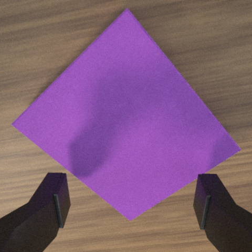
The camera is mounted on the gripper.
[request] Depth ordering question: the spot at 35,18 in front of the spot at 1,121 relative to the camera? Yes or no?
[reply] yes
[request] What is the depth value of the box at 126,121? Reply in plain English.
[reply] The camera is 12.7 centimetres from the box at 126,121.
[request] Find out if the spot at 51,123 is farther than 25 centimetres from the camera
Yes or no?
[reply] no
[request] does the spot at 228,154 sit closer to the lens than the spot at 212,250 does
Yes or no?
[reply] yes
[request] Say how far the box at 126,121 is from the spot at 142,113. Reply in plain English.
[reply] About 1.0 centimetres apart.
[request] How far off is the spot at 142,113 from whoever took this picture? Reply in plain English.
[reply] Roughly 12.5 centimetres from the viewpoint.
